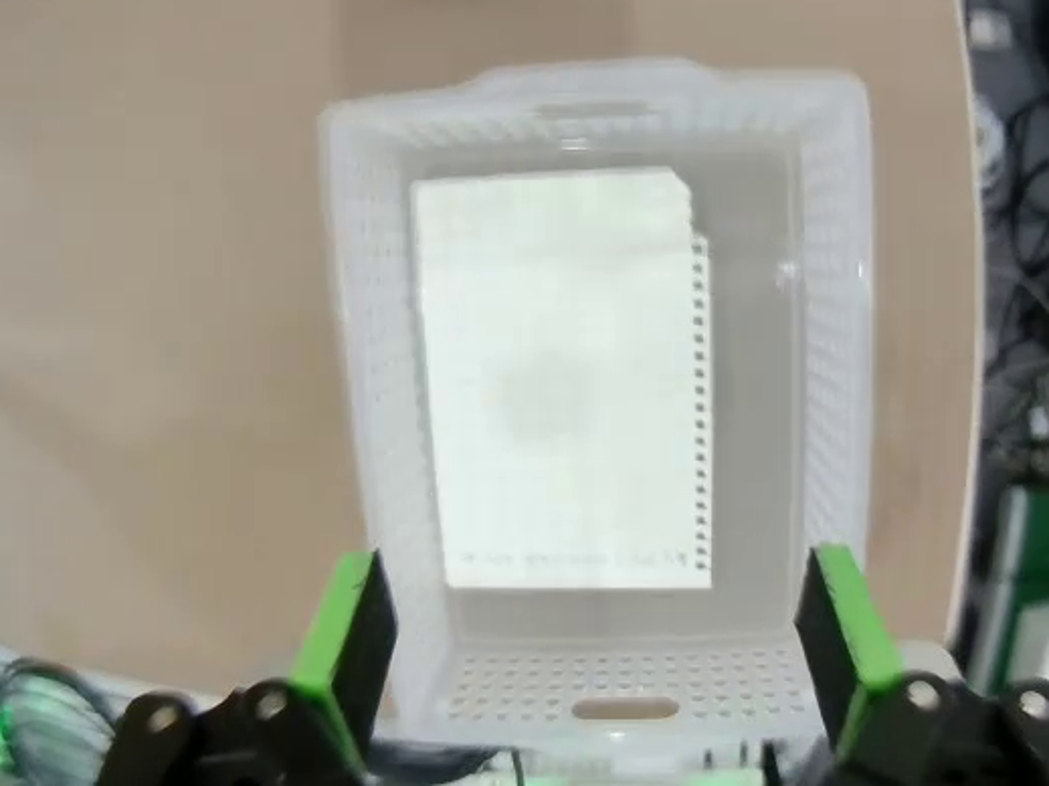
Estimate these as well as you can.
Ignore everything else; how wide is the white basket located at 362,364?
Roughly 21.2 cm

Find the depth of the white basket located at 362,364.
Roughly 28.8 cm

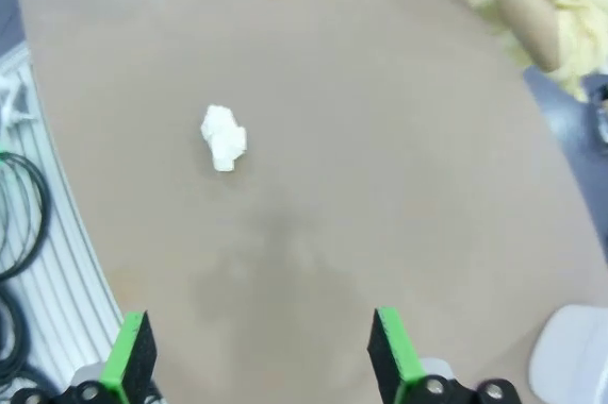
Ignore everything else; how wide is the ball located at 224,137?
Roughly 4.4 cm

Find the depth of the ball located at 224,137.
Roughly 40.8 cm

